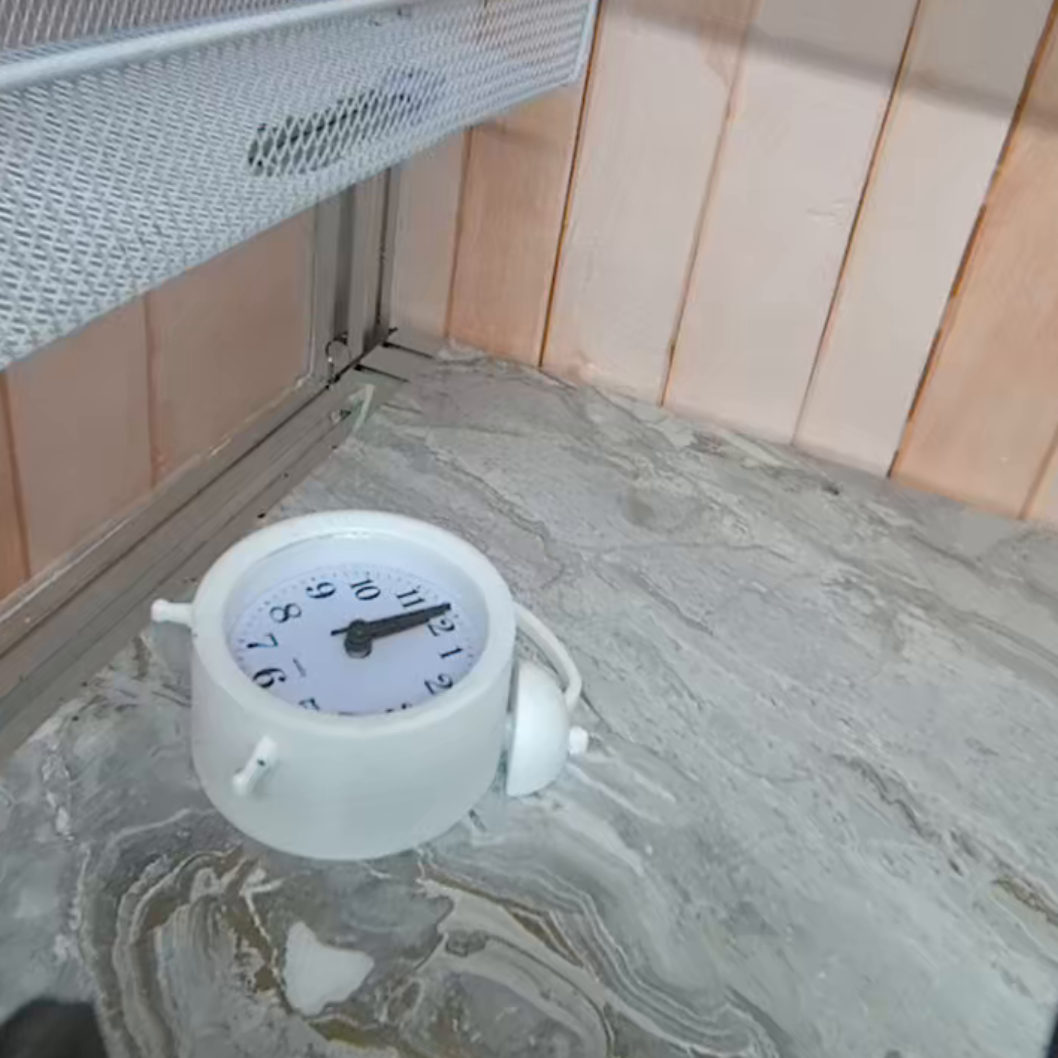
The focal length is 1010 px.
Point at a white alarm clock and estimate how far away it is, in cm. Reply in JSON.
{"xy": [369, 691], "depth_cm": 25.8}
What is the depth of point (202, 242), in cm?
20.4
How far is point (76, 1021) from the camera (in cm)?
8.5
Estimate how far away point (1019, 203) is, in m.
0.418
